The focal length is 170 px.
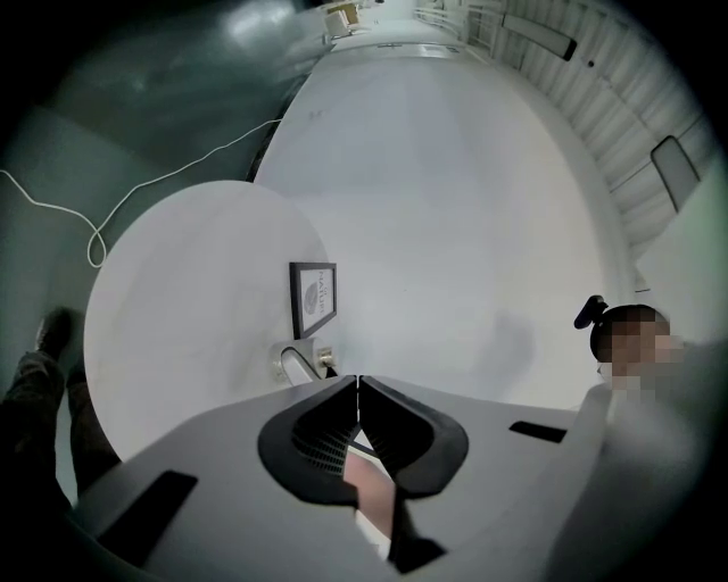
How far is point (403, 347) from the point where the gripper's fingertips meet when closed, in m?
0.512

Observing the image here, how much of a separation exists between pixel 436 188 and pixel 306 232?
0.605 metres

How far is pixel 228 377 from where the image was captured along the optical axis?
6.45 inches

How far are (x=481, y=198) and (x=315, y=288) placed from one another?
29.55 inches

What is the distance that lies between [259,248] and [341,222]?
53.1 cm

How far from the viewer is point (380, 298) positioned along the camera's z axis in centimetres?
62.1

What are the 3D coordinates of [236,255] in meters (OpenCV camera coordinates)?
(-0.159, -0.046, 0.183)

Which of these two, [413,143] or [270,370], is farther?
[413,143]

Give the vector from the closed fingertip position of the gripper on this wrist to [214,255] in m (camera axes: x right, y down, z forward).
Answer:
(-0.174, -0.094, 0.044)

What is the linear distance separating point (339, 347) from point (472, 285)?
52.9 cm

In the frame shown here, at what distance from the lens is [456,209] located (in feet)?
1.989

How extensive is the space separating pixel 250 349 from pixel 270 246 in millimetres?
156

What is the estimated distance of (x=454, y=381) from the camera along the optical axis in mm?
530

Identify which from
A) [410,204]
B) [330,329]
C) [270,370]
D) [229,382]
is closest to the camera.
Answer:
[229,382]

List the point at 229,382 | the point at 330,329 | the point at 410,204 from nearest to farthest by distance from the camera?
the point at 229,382 < the point at 330,329 < the point at 410,204

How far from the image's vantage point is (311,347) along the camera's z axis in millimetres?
222

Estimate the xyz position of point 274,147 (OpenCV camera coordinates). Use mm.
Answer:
(-606, -989, 887)

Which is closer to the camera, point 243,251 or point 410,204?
point 243,251

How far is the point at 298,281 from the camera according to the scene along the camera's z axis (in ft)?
0.987

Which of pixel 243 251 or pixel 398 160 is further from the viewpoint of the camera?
pixel 398 160

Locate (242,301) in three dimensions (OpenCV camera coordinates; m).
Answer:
(-0.157, 0.013, 0.196)

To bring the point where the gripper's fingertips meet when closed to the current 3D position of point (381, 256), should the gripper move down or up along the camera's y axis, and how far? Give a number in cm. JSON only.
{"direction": "up", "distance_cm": 18.9}

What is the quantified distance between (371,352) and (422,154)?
92.3 cm

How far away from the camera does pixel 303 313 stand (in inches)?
12.73

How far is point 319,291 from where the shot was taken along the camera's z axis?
0.394m

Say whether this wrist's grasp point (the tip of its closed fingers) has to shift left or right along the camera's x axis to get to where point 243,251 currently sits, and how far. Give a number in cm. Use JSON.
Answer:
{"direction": "left", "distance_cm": 16.4}

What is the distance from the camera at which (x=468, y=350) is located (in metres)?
0.536
